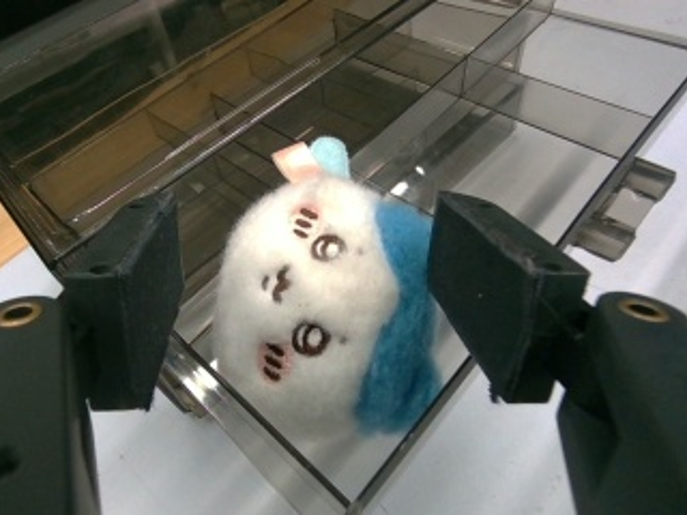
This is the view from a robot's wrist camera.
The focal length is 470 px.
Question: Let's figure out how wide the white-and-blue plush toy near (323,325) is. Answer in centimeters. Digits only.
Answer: 4.6

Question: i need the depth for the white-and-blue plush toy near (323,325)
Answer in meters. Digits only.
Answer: 0.099

